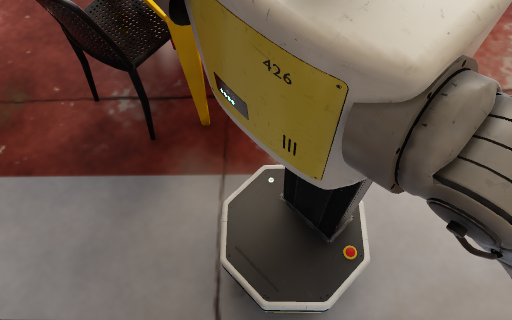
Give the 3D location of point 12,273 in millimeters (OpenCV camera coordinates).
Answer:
(-1037, 483, 1602)

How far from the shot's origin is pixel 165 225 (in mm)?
1660

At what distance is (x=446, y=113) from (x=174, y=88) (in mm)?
1813

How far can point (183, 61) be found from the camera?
149.8cm

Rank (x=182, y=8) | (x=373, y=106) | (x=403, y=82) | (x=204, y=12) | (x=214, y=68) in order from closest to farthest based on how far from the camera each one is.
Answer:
(x=403, y=82)
(x=373, y=106)
(x=204, y=12)
(x=214, y=68)
(x=182, y=8)

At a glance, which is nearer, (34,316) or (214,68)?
(214,68)

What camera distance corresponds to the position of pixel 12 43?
2.157 metres

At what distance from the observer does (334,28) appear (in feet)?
0.927

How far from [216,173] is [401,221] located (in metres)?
0.846

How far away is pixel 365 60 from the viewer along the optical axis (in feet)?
0.899

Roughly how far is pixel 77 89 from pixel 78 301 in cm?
108.0

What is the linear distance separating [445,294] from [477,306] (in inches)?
4.77

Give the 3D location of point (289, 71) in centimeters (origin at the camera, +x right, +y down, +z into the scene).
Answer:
(3.0, -7.9, 33.5)

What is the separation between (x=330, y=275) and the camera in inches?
50.90

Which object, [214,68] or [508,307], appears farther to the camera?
[508,307]

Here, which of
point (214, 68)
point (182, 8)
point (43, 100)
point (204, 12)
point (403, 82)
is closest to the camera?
point (403, 82)

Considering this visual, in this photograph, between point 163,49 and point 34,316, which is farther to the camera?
point 163,49

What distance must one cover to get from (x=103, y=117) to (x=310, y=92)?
178.6 centimetres

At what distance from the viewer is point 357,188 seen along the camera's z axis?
2.853 ft

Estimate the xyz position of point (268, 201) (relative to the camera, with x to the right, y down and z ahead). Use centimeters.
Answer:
(4.7, 15.6, 141.5)

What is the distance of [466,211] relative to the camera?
0.291m

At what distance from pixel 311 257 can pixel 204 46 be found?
102.0 centimetres

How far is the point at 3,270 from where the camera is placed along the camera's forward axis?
160.9 cm
